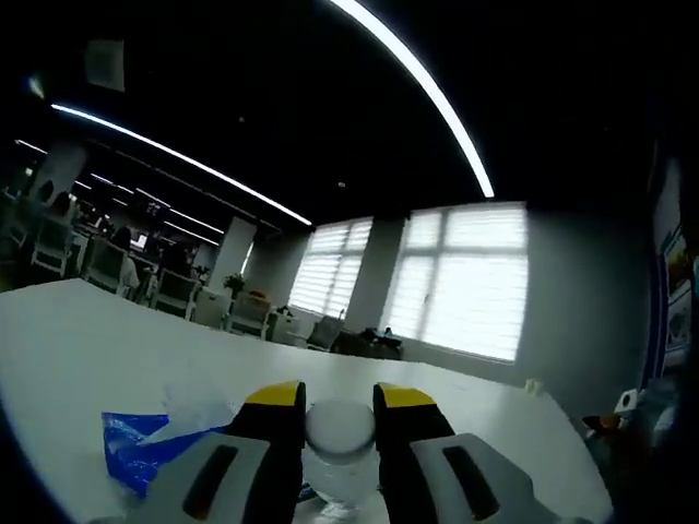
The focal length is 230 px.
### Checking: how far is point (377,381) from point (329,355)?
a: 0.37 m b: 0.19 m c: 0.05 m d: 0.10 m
a

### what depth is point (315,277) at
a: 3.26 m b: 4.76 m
b

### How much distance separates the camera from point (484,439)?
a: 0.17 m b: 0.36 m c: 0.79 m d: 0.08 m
b

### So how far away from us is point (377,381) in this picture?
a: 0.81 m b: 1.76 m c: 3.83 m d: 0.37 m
a

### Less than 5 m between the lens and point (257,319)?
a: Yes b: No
a

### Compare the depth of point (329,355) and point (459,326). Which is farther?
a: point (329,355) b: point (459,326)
b

